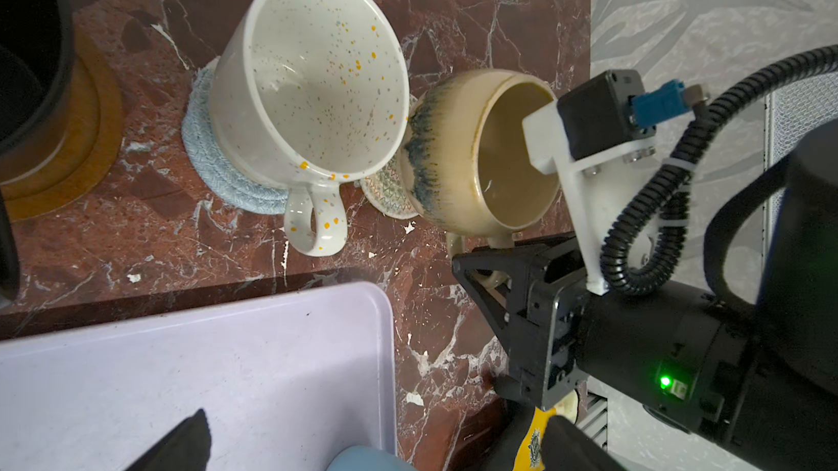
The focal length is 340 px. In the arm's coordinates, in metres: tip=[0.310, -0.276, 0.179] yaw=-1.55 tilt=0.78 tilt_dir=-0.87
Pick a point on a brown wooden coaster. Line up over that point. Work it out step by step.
Brown wooden coaster: pixel (93, 130)
Going straight down, the gripper lands at: (214, 322)
Gap right in the picture ≈ -0.061 m
Gap up in the picture ≈ 0.104 m
Picture right, in the arm's axes = (cos(yaw), sin(yaw)) = (cos(-1.55), sin(-1.55)) = (0.021, -1.000)
Picture up, in the arm's axes = (-sin(yaw), cos(yaw)) = (1.000, 0.021)
Move = gap right × picture right + gap up × picture up = -0.061 × (0.021, -1.000) + 0.104 × (1.000, 0.021) = (0.103, 0.063) m
Goal = tip + move = (0.310, -0.276) + (0.103, 0.063) = (0.413, -0.213) m
Length of the move = √(0.103² + 0.063²) = 0.121 m
Lined up before moving (within 0.02 m)? 0.121 ≥ 0.02, so no
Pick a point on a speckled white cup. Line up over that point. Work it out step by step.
Speckled white cup: pixel (310, 93)
Going straight down, the gripper lands at: (214, 322)
Gap right in the picture ≈ 0.059 m
Gap up in the picture ≈ 0.147 m
Picture right, in the arm's axes = (cos(yaw), sin(yaw)) = (cos(-1.55), sin(-1.55)) = (0.021, -1.000)
Picture up, in the arm's axes = (-sin(yaw), cos(yaw)) = (1.000, 0.021)
Move = gap right × picture right + gap up × picture up = 0.059 × (0.021, -1.000) + 0.147 × (1.000, 0.021) = (0.148, -0.056) m
Goal = tip + move = (0.310, -0.276) + (0.148, -0.056) = (0.458, -0.332) m
Length of the move = √(0.148² + (-0.056)²) = 0.158 m
Lined up before moving (within 0.02 m)? 0.158 ≥ 0.02, so no
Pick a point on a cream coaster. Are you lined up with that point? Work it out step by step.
Cream coaster: pixel (382, 191)
Going straight down, the gripper lands at: (214, 322)
Gap right in the picture ≈ 0.134 m
Gap up in the picture ≈ 0.088 m
Picture right, in the arm's axes = (cos(yaw), sin(yaw)) = (cos(-1.55), sin(-1.55)) = (0.021, -1.000)
Picture up, in the arm's axes = (-sin(yaw), cos(yaw)) = (1.000, 0.021)
Move = gap right × picture right + gap up × picture up = 0.134 × (0.021, -1.000) + 0.088 × (1.000, 0.021) = (0.091, -0.132) m
Goal = tip + move = (0.310, -0.276) + (0.091, -0.132) = (0.401, -0.408) m
Length of the move = √(0.091² + (-0.132)²) = 0.160 m
Lined up (within 0.02 m)? 0.160 ≥ 0.02, so no
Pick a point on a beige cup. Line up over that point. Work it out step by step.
Beige cup: pixel (470, 157)
Going straight down, the gripper lands at: (214, 322)
Gap right in the picture ≈ 0.106 m
Gap up in the picture ≈ 0.093 m
Picture right, in the arm's axes = (cos(yaw), sin(yaw)) = (cos(-1.55), sin(-1.55)) = (0.021, -1.000)
Picture up, in the arm's axes = (-sin(yaw), cos(yaw)) = (1.000, 0.021)
Move = gap right × picture right + gap up × picture up = 0.106 × (0.021, -1.000) + 0.093 × (1.000, 0.021) = (0.095, -0.104) m
Goal = tip + move = (0.310, -0.276) + (0.095, -0.104) = (0.405, -0.380) m
Length of the move = √(0.095² + (-0.104)²) = 0.141 m
Lined up before moving (within 0.02 m)? 0.141 ≥ 0.02, so no
